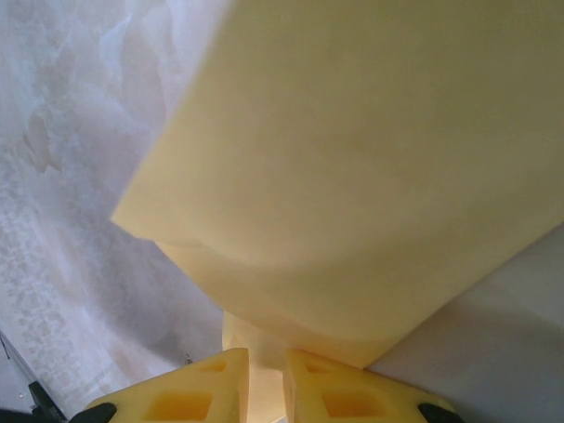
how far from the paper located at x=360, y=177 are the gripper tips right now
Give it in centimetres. 5.5 cm
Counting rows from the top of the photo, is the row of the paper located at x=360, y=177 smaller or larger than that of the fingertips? smaller
